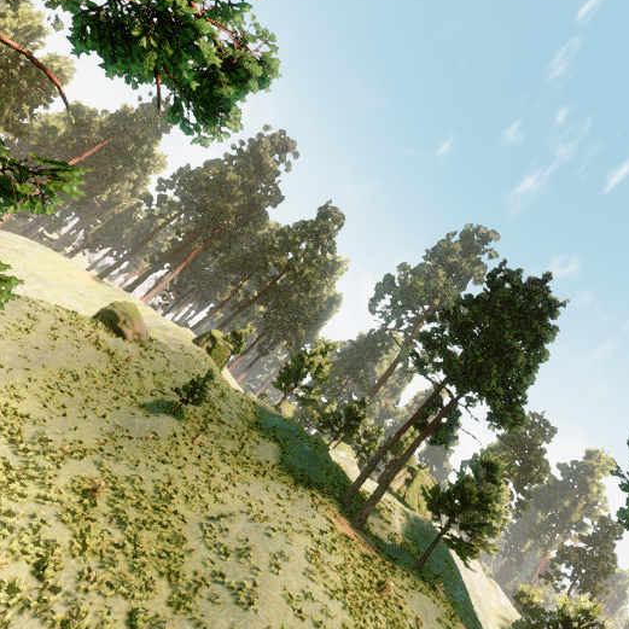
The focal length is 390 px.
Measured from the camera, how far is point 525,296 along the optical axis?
102 feet

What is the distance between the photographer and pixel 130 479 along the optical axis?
59.3ft

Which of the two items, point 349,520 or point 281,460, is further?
point 281,460

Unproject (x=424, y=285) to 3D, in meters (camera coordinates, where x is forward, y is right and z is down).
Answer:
(70.95, 20.56, -5.42)

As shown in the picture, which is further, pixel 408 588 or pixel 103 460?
pixel 408 588

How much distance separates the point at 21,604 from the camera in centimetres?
1045

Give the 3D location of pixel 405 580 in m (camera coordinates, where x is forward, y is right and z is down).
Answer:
(21.46, 5.08, 14.73)

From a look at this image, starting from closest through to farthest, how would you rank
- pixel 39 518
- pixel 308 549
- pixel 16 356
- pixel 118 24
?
pixel 118 24, pixel 39 518, pixel 308 549, pixel 16 356

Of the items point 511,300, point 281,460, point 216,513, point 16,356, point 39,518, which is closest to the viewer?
point 39,518

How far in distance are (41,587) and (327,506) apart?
17.1 meters

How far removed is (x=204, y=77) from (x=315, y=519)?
69.1 ft

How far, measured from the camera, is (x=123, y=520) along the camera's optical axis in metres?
15.0

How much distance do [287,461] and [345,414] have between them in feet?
33.1

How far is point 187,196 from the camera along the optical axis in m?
69.0

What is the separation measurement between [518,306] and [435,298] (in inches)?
1907

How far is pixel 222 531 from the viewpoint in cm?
1692

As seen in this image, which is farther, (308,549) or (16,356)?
(16,356)

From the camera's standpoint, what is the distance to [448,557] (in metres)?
33.4

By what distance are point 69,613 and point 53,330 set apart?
20.0 metres

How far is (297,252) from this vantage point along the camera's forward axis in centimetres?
5930

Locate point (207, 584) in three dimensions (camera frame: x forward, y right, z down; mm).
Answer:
(13838, -3739, 9499)

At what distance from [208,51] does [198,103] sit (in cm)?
212

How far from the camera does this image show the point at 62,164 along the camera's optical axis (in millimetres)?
5904
